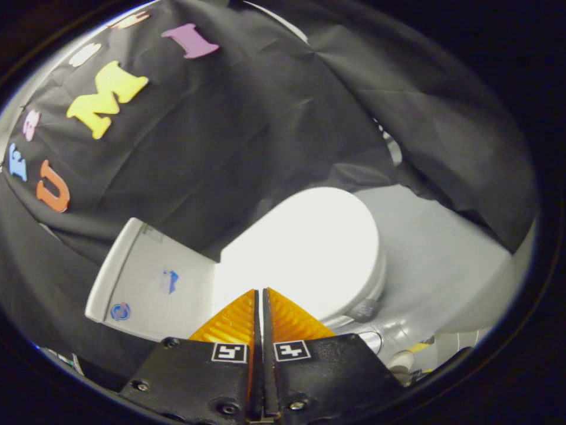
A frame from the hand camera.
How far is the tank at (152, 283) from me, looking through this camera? That's 34.8 cm.
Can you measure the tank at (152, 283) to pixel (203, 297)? About 16.1 cm, straight-line.
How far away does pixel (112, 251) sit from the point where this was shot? 29.9 cm or so.
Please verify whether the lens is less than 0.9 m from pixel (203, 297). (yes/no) Yes
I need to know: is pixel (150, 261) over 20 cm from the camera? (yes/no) Yes
